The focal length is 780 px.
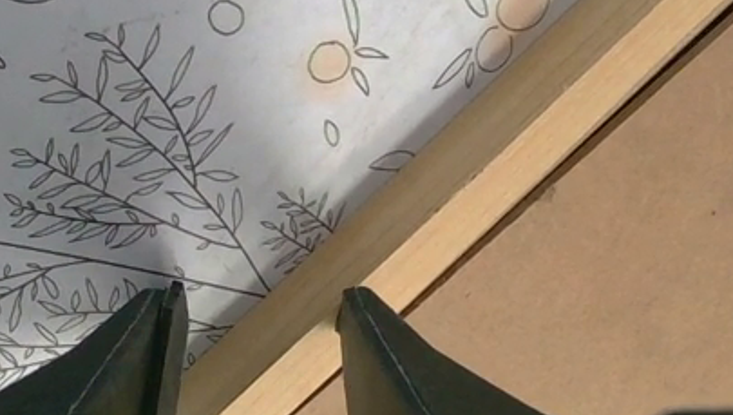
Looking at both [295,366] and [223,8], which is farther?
[295,366]

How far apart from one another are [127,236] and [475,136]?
0.07 meters

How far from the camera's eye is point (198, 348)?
0.16m

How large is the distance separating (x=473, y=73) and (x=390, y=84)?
0.063 ft

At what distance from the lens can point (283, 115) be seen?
139 millimetres

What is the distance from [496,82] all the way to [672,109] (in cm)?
3.7

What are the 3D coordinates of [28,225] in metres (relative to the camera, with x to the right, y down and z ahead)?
(-0.056, 0.003, 0.124)

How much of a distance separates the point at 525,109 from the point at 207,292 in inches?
2.79

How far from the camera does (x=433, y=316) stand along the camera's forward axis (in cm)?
16.5

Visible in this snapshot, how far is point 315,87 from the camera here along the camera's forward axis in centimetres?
13.9

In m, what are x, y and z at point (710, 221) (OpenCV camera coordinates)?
(0.081, 0.003, 0.196)

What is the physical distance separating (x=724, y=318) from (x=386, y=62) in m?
0.14

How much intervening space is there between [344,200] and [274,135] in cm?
2.4

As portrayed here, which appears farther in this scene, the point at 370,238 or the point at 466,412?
the point at 370,238

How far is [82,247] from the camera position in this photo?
131mm

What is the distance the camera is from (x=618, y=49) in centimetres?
15.1

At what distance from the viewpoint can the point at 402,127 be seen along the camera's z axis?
15.5 centimetres

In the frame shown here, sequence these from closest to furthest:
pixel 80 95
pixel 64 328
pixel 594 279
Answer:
pixel 80 95 → pixel 64 328 → pixel 594 279

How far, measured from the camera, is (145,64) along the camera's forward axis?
12.0 centimetres

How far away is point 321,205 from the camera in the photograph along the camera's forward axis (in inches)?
6.10

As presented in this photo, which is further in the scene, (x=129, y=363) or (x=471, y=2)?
(x=471, y=2)

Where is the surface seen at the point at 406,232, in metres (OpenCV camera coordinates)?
(0.007, 0.005, 0.151)

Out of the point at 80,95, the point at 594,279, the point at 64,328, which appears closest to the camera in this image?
the point at 80,95
